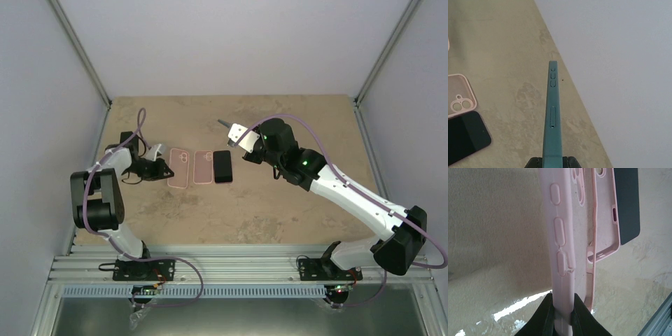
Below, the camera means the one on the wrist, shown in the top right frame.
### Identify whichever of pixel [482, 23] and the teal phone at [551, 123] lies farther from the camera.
Pixel [482, 23]

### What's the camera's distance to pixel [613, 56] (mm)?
546 mm

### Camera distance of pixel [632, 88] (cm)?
52.8 cm

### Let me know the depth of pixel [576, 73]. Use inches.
24.6 in

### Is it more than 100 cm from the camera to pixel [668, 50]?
No

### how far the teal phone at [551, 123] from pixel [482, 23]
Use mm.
456 mm

